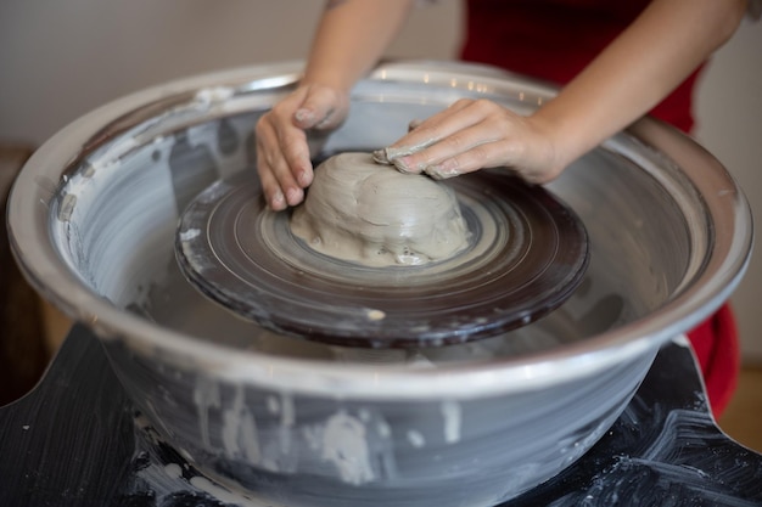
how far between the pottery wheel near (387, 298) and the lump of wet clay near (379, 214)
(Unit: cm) 6.8 cm
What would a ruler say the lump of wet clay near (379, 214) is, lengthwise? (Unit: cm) That's around 12.1 cm.
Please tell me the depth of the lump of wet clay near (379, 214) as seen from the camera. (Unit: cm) The depth is 85.9 cm.
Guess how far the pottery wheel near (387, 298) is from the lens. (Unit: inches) Somewhere near 32.6 in.
